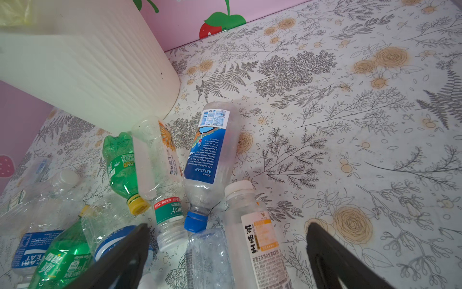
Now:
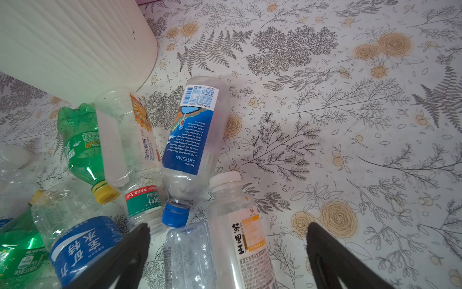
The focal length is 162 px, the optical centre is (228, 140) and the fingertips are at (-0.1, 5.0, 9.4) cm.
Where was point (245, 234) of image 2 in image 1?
[257, 235]
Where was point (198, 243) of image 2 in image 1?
[217, 251]
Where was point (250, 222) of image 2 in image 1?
[262, 224]
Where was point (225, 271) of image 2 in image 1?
[241, 276]
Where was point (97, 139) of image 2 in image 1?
[132, 159]
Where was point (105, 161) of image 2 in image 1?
[138, 177]
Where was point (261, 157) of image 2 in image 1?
[272, 168]
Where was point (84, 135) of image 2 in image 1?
[122, 157]
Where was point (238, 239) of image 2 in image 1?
[251, 239]
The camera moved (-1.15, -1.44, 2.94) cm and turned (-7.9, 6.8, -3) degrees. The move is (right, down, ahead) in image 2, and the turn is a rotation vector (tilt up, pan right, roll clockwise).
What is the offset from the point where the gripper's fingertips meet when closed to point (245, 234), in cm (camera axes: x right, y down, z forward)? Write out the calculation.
Match in image 1: (257, 235)
Lens distortion: small
Without the rotation = (257, 235) rotated by (7.9, -6.8, 3) degrees = (232, 207)
Shift in y = 207 - 234 = -27 px
Pixels from centre = 207 - 140 = 67 px
Depth = (focal length × move down - pixels from centre × move ahead) / shift = (162 × (-1.44) - 67 × 2.94) / (-27) = (-233.28 - 196.98) / (-27) = -430.26 / (-27) = 15.9 cm
Right of the camera ≈ 1.7 cm
Down from the camera ≈ 8.6 cm
From the fingertips = (right, down, depth) - fingertips = (1.7, 8.6, 15.9) - (-0.1, 5.0, 9.4) = (1.8, 3.6, 6.5) cm
Would the fingertips close on that exact spot? no
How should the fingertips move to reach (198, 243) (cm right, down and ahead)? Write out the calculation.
Match in image 1: (217, 251)
Lens distortion: small
Without the rotation = (217, 251) rotated by (7.9, -6.8, 3) degrees = (194, 221)
Shift in y = 221 - 243 = -22 px
Pixels from centre = 221 - 140 = 81 px
Depth = (focal length × move down - pixels from centre × move ahead) / shift = (162 × (-1.44) - 81 × 2.94) / (-22) = (-233.28 - 238.14) / (-22) = -471.42 / (-22) = 21.4 cm
Right of the camera ≈ -3.9 cm
Down from the camera ≈ 12.7 cm
From the fingertips = (right, down, depth) - fingertips = (-3.9, 12.7, 21.4) - (-0.1, 5.0, 9.4) = (-3.8, 7.7, 12.0) cm
Would the fingertips close on that exact spot? no
